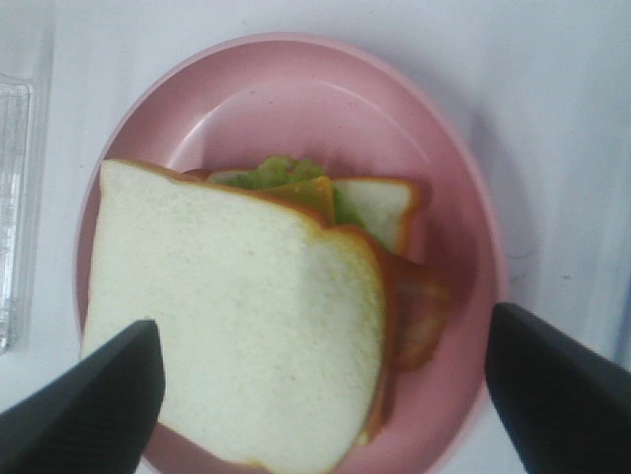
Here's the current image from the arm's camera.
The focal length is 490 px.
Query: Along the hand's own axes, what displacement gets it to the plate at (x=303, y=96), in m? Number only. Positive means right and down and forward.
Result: (-0.003, -0.044, +0.130)
